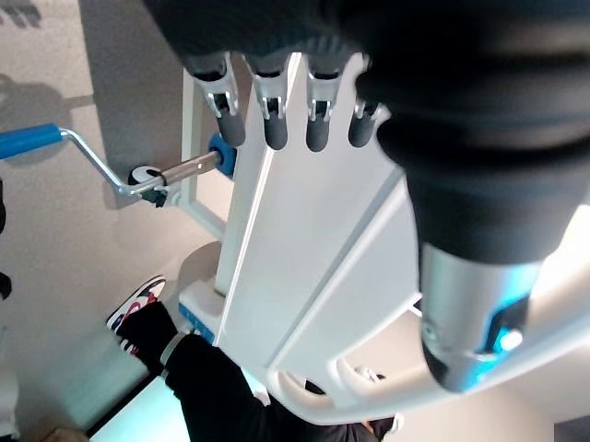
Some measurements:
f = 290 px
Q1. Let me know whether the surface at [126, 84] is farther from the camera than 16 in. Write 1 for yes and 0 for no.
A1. 1

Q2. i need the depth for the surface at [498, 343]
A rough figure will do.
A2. about 3 in

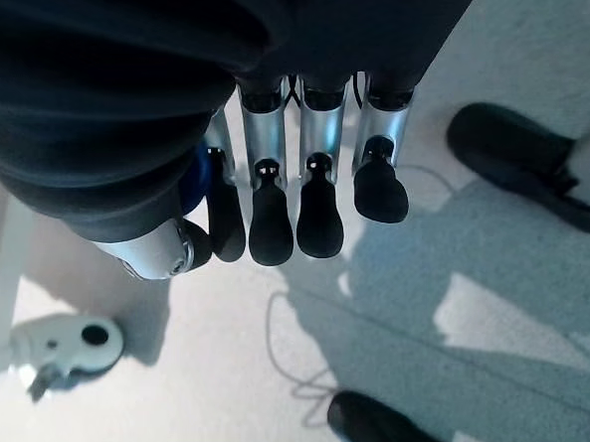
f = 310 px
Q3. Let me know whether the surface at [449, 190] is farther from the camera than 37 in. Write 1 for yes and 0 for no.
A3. 0

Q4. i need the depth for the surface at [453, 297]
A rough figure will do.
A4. about 16 in

